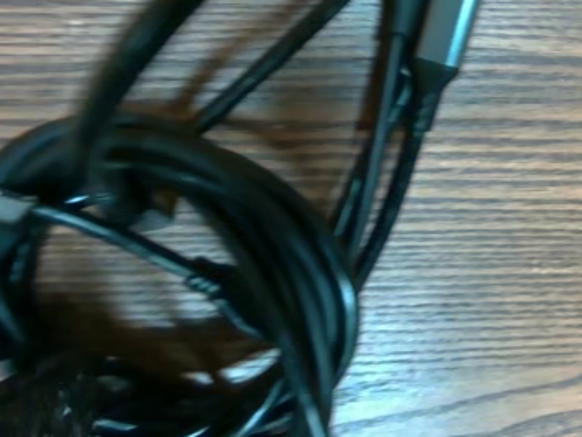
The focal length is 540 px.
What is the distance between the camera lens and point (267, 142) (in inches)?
5.36

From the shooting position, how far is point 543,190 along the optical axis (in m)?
0.137

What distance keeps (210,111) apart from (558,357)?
0.121m

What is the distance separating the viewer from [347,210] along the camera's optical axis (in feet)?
0.453

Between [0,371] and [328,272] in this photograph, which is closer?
[328,272]

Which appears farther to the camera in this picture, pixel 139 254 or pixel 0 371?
pixel 0 371

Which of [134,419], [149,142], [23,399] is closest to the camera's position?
[23,399]

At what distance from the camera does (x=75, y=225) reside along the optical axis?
12.8cm

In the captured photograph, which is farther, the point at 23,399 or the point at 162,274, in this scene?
the point at 162,274

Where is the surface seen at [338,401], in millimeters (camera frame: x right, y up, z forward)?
(14, -53, 158)

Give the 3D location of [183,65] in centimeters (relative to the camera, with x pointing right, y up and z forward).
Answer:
(-2.5, 3.7, 13.2)

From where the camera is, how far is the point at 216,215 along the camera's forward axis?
11.9 centimetres

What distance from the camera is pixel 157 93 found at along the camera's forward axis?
0.134 metres

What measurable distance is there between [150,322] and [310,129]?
2.68 inches

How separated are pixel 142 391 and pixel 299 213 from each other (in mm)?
71

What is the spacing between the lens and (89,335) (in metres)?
0.153

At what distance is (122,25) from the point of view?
0.129m

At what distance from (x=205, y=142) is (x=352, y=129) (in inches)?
1.51

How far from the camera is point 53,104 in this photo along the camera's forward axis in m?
0.136

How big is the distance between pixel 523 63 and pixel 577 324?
7.7 centimetres

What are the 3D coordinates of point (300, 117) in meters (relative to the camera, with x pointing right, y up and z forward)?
(0.003, 0.025, 0.134)

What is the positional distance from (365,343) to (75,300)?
3.11 inches

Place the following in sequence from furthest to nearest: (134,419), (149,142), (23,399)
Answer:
(134,419) → (149,142) → (23,399)
